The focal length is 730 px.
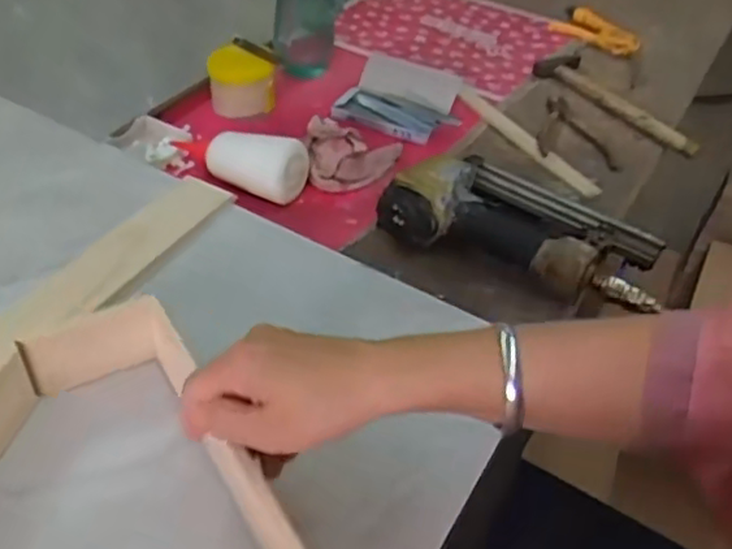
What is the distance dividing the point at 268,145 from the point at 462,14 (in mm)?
551

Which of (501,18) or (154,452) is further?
(501,18)

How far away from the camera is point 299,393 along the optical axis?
1.293ft

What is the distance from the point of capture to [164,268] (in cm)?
61.5

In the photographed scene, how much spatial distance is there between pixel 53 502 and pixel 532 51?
0.872 metres

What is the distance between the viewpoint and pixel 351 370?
399mm

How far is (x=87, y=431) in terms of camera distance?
0.497 m

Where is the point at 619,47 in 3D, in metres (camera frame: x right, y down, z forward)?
(0.362, -0.325, 1.064)

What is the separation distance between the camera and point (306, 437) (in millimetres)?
400

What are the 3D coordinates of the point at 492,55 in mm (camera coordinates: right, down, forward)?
(178, -310, 1039)

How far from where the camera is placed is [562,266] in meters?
0.636

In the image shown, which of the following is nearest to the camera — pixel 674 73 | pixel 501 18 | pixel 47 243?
pixel 47 243

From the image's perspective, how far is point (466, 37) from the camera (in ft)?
3.577

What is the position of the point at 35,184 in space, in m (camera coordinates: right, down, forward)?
(-0.321, -0.088, 0.687)

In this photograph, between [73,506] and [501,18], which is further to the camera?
[501,18]

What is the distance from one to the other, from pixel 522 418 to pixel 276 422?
134 mm

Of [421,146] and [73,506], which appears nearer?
[73,506]

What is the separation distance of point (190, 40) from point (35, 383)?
64.7 cm

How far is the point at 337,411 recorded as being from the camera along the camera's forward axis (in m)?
0.398

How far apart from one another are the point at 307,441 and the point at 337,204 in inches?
15.06

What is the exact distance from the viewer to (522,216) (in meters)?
0.720

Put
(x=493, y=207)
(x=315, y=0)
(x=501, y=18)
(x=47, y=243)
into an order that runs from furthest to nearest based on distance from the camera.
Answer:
(x=501, y=18), (x=315, y=0), (x=493, y=207), (x=47, y=243)

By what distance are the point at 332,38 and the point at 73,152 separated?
1.423 ft
